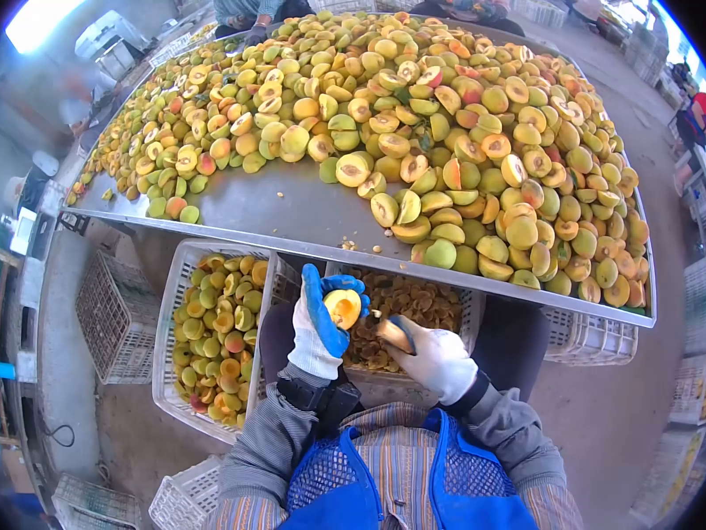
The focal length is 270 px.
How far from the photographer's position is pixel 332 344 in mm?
335

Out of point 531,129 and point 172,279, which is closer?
point 531,129

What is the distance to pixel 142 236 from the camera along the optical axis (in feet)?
3.627

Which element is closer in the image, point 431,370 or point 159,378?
point 431,370

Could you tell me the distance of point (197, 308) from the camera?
0.683 meters

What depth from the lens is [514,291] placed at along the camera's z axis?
373 mm

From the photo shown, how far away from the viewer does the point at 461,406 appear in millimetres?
295

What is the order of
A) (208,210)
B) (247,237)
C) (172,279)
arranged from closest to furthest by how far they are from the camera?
(247,237) < (208,210) < (172,279)

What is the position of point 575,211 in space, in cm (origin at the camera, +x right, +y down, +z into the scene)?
(43.8, -10.9, 39.4)

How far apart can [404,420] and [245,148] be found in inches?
25.36

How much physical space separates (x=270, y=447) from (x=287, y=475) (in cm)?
4.5

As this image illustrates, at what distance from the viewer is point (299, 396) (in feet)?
0.986

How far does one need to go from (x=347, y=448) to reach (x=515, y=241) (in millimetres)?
385

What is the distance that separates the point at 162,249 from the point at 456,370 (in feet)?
4.304

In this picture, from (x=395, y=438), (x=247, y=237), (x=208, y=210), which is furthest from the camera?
(x=208, y=210)

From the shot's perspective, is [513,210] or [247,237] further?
[247,237]

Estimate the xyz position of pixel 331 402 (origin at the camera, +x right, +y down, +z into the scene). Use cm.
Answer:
(-2.7, 17.4, 31.2)

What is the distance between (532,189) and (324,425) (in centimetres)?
49.3

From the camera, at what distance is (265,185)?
0.573m

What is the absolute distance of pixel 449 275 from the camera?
38.9 centimetres

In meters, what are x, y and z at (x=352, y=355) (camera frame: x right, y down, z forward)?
(0.001, 0.224, 0.653)

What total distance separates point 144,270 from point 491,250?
146.9 centimetres

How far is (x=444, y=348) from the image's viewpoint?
1.041 ft
